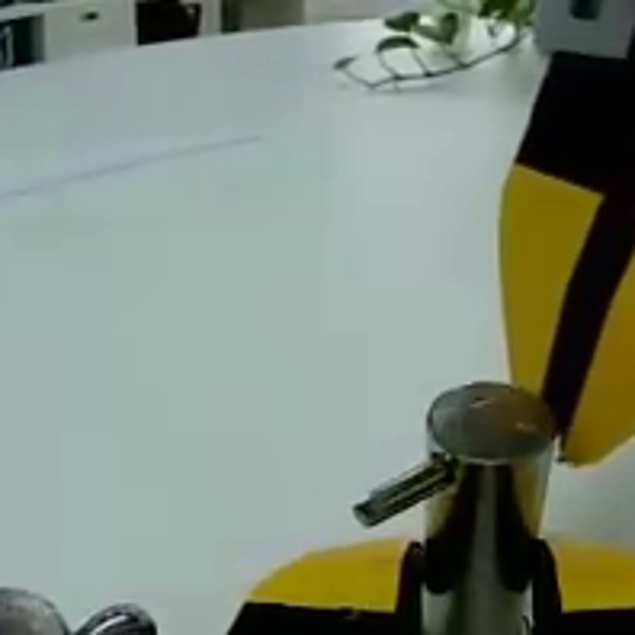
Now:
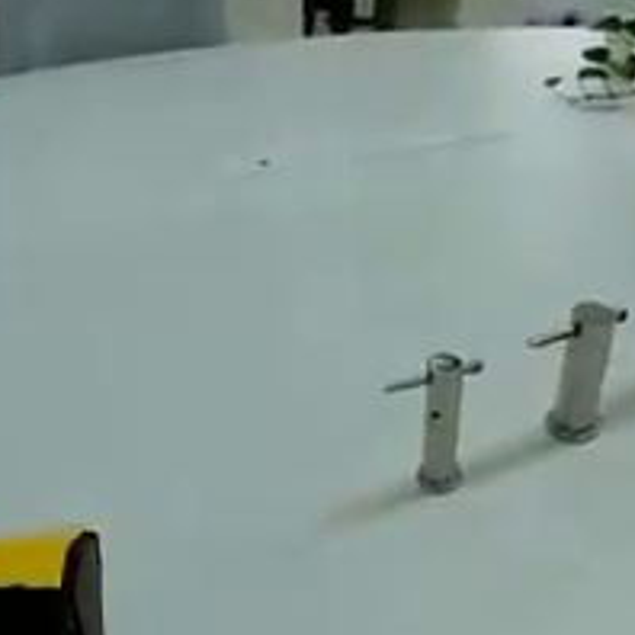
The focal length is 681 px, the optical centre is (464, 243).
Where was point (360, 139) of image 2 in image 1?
[53, 162]
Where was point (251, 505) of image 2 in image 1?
out of view
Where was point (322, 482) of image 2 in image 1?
out of view
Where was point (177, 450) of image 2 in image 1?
out of view
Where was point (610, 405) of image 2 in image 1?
out of view
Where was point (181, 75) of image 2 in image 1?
out of view
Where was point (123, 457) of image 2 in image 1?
out of view
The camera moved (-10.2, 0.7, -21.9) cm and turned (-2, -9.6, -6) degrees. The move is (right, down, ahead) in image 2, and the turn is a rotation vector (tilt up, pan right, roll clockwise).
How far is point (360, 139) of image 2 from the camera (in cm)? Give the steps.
Same point in image 1: (53, 162)
Lens distortion: too large to triangulate
Depth by eye ≈ 66.3 cm
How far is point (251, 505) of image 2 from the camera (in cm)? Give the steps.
Same point in image 1: out of view, so can't triangulate
Depth by eye ≈ 25.4 cm
